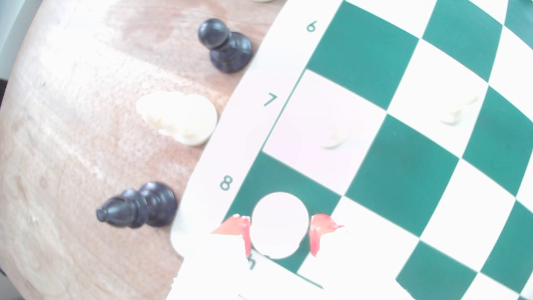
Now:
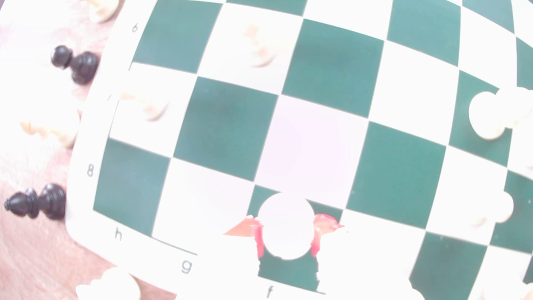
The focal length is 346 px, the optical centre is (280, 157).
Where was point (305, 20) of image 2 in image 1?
[489, 87]
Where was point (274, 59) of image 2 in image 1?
[461, 121]
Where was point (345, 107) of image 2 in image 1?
[503, 182]
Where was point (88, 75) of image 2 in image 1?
[238, 64]
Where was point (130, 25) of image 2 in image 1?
[304, 20]
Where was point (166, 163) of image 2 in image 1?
[336, 200]
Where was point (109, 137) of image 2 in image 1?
[262, 151]
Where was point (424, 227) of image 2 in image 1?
[518, 289]
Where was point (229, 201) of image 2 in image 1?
[391, 249]
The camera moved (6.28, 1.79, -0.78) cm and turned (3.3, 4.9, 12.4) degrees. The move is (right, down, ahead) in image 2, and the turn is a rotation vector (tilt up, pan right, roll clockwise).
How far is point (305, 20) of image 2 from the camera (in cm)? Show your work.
In image 1: (489, 87)
Lens distortion: too large to triangulate
Depth: about 13.8 cm
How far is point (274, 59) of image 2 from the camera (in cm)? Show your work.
In image 1: (461, 121)
Lens distortion: too large to triangulate
Depth: about 13.8 cm
